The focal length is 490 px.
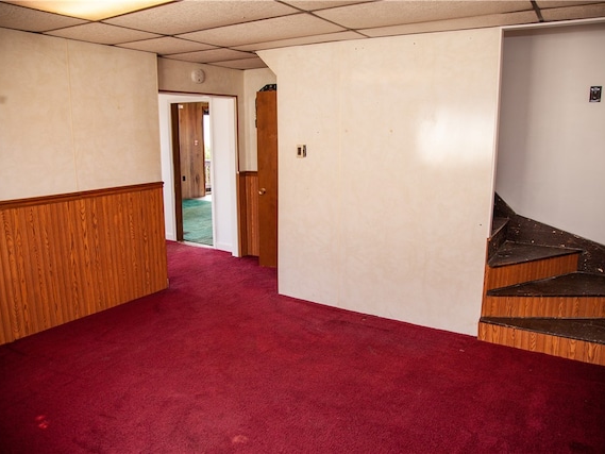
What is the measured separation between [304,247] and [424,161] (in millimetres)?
1467

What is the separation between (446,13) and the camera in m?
3.14

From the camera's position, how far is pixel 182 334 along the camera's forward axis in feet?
13.1

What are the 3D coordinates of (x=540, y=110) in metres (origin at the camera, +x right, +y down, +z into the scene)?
(2.10, -1.03, 4.25)

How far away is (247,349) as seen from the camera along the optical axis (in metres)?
3.72

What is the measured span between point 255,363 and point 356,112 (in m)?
2.25

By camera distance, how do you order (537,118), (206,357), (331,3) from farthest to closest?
(537,118)
(206,357)
(331,3)

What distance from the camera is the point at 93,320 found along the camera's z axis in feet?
14.1

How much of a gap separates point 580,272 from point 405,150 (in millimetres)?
1916

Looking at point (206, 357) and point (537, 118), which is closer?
point (206, 357)

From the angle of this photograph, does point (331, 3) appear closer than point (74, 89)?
Yes

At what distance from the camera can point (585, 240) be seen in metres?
4.23

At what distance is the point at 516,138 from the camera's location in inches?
173

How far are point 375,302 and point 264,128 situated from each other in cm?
258

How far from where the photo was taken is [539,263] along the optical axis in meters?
4.07

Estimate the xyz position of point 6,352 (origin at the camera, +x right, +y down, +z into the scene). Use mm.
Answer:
(-2209, 938, 3673)

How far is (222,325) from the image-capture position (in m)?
4.16

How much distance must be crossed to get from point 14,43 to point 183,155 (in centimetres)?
814

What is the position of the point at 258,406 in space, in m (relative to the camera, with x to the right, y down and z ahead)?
(-0.26, 1.09, 2.95)

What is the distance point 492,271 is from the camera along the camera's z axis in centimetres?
387

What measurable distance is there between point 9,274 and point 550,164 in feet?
15.1

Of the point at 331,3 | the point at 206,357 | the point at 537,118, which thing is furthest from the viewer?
the point at 537,118

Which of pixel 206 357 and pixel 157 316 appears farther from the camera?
pixel 157 316
